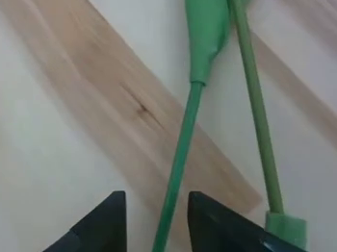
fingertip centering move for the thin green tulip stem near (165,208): 0.5 cm to the right, 0.7 cm down
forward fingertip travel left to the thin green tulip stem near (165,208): 1.2 cm
